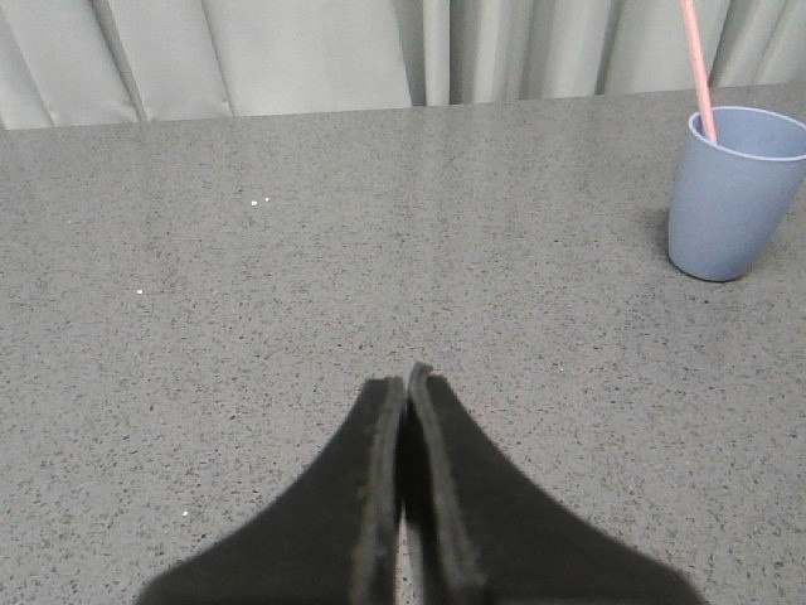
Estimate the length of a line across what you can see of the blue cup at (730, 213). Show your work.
Real span ≈ 12.1 cm
Endpoints: (714, 280), (756, 109)
Apparent span = √((756 - 714)² + (280 - 109)²) = 176 px
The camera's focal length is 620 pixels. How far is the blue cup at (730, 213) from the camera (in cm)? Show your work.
Depth = focal length × real span / apparent span = 620 × 12.1 / 176 = 42.6 cm
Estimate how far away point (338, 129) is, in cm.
64.9
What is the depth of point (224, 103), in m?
0.667
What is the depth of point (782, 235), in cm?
49.4
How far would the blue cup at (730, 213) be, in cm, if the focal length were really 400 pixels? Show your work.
Depth = focal length × real span / apparent span = 400 × 12.1 / 176 = 27.5 cm
